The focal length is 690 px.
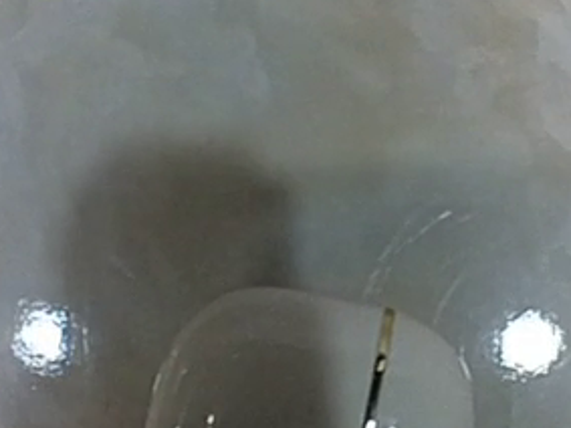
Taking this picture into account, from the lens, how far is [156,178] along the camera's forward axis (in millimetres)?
114

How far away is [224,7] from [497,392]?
8.0cm

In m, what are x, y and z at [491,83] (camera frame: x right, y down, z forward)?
(0.034, -0.022, 0.110)

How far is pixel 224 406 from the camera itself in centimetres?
8.5

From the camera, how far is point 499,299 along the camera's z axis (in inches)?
4.13

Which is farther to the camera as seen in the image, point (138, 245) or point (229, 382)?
point (138, 245)

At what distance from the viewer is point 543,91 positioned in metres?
0.109

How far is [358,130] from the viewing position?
112mm

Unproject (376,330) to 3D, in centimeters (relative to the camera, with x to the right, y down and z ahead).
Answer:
(1.2, 1.5, 8.8)

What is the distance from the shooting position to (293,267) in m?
0.109

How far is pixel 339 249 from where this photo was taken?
4.29 inches

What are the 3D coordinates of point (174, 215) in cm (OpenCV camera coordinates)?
(-1.8, 0.0, 11.3)

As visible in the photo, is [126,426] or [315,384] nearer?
[315,384]

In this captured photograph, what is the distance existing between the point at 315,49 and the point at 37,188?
0.054 metres

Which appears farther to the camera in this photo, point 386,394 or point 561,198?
point 561,198

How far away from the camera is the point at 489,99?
0.361ft

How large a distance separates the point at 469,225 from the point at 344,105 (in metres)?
0.028

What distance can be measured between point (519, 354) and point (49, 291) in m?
0.078

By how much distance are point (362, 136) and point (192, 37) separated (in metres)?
0.035

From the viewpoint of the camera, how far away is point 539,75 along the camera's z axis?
10.9 centimetres

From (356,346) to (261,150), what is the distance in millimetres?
40
